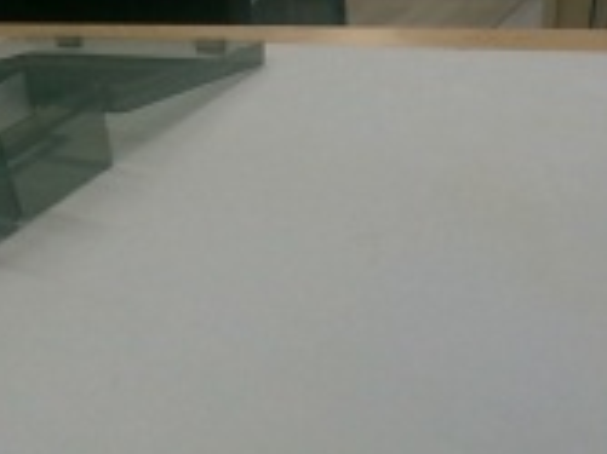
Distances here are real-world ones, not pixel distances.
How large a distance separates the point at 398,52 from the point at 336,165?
140 mm

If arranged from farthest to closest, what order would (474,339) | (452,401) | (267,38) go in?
(267,38)
(474,339)
(452,401)

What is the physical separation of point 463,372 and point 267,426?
0.181ft

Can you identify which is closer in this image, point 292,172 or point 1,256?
point 1,256

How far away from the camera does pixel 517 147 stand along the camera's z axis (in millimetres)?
337

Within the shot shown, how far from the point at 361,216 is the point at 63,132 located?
0.433 feet

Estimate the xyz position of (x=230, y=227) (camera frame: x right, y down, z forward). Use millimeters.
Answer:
(-29, 0, 306)

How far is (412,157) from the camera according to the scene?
1.117 feet

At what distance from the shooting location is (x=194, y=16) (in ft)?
5.407

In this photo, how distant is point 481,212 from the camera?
0.962 ft

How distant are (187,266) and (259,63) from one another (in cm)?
21.6

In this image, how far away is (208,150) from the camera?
37.2cm

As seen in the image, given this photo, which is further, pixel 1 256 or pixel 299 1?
pixel 299 1

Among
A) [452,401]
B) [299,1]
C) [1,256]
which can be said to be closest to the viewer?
[452,401]

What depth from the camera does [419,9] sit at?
10.119 ft

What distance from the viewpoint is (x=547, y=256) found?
263mm

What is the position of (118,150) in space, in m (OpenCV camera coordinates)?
(-0.091, -0.037, 0.385)

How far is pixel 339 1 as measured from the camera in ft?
7.423

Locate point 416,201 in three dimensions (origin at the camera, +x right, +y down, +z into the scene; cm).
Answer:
(4.1, -0.9, 30.7)

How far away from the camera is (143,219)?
31.7 centimetres

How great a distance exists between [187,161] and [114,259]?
8.5cm

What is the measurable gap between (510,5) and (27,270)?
2891 mm

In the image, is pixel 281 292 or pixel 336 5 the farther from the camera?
pixel 336 5
